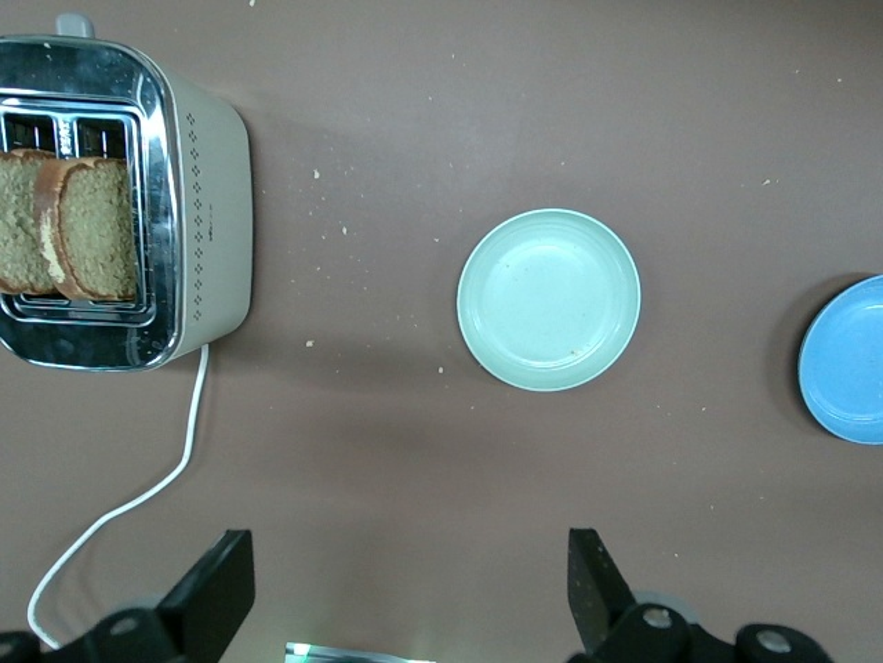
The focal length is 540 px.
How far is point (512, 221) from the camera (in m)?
0.562
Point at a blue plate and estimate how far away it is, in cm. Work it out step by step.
Position in the image: (845, 362)
Opposite edges: (840, 293), (840, 437)
Size in the image = 437 - 293 = 144 px
True size ~ 16.7 cm
Depth = focal length * true size / size in the image = 540 * 16.7 / 144 = 62.6 cm
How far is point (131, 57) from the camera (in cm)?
37.9
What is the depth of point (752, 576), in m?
0.665
